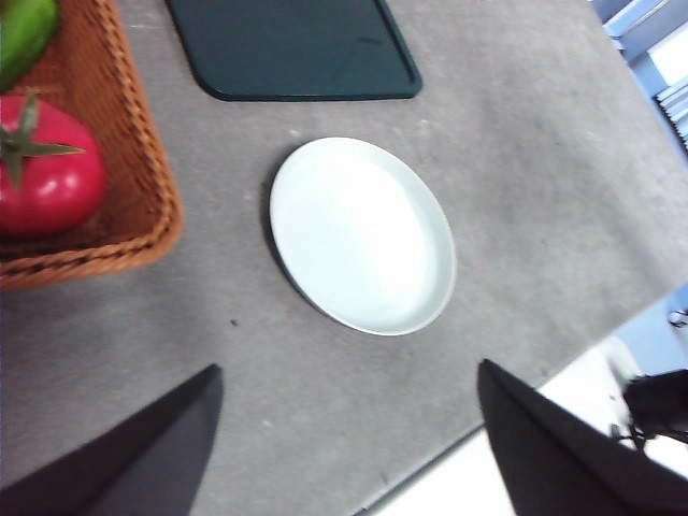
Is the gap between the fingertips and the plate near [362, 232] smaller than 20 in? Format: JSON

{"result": true}

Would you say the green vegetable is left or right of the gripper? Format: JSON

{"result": "left"}

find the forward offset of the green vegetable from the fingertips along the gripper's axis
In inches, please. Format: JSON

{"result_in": 9.2}

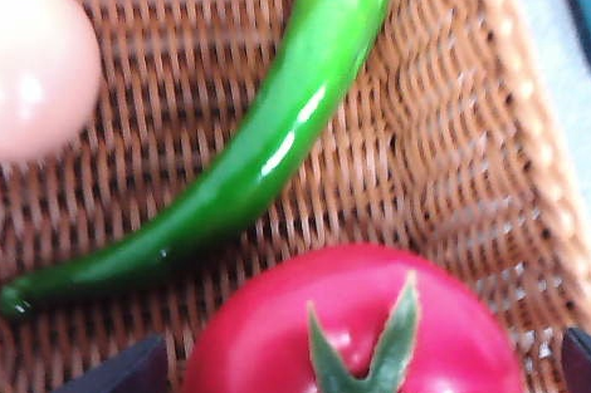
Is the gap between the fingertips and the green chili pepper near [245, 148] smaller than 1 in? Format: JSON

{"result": false}

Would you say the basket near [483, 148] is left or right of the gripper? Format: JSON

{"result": "right"}

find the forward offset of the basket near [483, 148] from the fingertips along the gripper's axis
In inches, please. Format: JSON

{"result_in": 2.8}

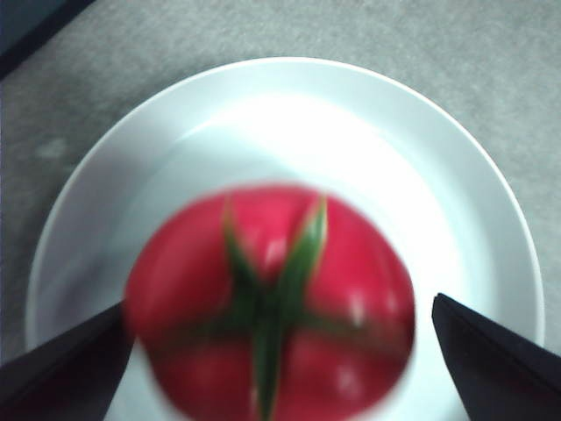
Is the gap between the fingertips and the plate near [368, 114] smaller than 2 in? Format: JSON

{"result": false}

